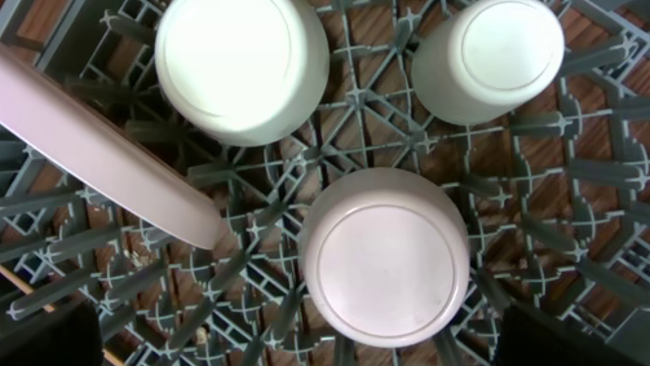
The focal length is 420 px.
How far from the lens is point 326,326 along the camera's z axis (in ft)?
1.169

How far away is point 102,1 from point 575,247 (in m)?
0.392

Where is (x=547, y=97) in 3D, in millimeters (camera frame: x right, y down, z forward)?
(163, -63, 316)

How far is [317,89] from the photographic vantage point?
286mm

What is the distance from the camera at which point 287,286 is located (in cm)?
35.1

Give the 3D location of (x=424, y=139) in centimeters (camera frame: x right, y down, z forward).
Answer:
(7.5, -3.4, 32.4)

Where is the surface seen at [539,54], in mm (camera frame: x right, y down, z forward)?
(107, -64, 214)

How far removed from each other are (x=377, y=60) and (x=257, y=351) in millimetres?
249

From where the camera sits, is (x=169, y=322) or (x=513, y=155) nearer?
(x=513, y=155)

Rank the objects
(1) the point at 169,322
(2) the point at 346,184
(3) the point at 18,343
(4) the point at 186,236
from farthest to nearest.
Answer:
(1) the point at 169,322 → (2) the point at 346,184 → (4) the point at 186,236 → (3) the point at 18,343

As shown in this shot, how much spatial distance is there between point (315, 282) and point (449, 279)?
0.255 feet

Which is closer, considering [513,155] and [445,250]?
[445,250]

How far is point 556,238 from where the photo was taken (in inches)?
11.65

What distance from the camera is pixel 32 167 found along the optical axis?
1.191 feet

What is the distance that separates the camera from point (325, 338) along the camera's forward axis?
349 mm

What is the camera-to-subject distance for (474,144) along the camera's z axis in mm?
329

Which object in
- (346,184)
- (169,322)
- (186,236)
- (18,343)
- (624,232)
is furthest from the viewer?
(169,322)

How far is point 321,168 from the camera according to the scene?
13.33 inches

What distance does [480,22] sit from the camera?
0.214m

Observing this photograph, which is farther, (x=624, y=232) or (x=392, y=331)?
(x=624, y=232)

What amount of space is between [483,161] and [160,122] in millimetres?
265

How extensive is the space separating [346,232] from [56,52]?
271 millimetres

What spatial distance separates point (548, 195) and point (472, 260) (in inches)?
2.96
